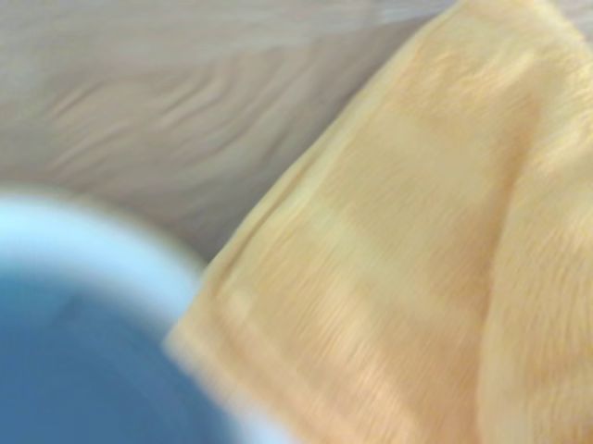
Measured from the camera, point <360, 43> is 26.3 centimeters away.
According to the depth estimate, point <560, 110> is 26.3 centimeters from the camera.
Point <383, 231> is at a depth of 24.5 centimeters.
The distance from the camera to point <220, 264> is 22.5 centimeters.
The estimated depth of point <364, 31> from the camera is 26.4 centimeters.
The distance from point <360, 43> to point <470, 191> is 8.6 centimeters.
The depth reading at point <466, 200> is 25.4 centimeters.
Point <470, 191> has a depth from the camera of 25.5 centimeters.
